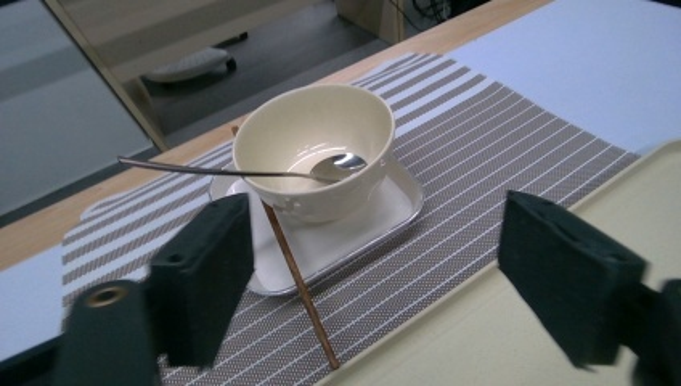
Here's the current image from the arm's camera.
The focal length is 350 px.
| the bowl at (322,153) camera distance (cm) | 32 |
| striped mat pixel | (498,153) |
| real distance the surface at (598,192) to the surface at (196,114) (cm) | 157 |
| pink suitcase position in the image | not visible |
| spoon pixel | (342,163) |
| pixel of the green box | green box not visible |
